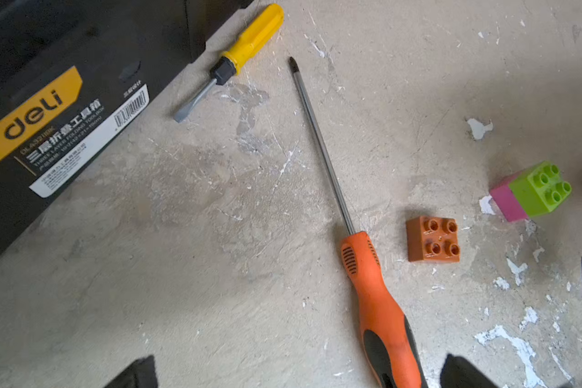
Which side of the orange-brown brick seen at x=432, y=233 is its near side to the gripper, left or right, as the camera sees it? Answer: Left.
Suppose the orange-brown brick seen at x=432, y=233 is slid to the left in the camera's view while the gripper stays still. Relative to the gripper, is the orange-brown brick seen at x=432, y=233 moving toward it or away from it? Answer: Toward it.
